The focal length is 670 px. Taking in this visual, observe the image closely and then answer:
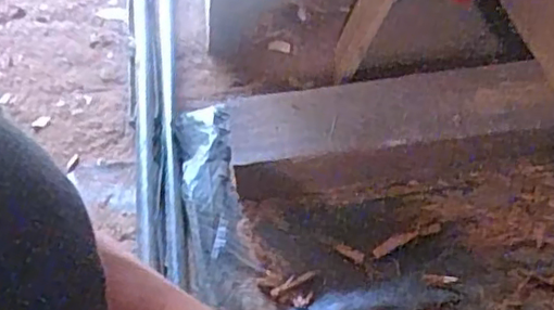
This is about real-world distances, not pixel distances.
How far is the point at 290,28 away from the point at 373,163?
38.2 centimetres

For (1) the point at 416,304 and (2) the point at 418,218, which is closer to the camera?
(1) the point at 416,304

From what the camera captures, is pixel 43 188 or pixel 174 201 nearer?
pixel 43 188

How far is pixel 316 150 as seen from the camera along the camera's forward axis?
733mm

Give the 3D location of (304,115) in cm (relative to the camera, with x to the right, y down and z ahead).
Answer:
(3.2, -4.6, 77.2)

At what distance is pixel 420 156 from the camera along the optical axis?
2.460ft

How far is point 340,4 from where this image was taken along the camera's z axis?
1.02 meters

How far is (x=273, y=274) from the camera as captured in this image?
70.9cm

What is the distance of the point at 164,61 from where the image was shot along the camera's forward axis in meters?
1.05

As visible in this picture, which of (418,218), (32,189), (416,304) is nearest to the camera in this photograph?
(32,189)

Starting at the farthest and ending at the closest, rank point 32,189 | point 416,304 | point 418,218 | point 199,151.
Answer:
point 199,151 > point 418,218 > point 416,304 > point 32,189

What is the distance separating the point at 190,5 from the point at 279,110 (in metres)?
0.43

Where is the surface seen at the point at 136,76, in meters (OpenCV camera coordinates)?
(-0.199, -0.111, 0.968)

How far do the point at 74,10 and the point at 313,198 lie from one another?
66.8cm

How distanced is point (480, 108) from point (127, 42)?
56.9cm

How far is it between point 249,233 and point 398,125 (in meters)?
0.21

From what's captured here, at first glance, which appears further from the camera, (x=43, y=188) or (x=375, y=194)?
(x=375, y=194)

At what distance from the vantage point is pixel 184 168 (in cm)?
81.7

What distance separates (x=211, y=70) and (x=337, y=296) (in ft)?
1.50

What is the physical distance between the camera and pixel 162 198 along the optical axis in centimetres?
80.9

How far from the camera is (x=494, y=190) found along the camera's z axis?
28.98 inches

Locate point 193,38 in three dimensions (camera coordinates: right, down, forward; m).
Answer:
(-0.130, -0.184, 1.071)

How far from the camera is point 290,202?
753 millimetres
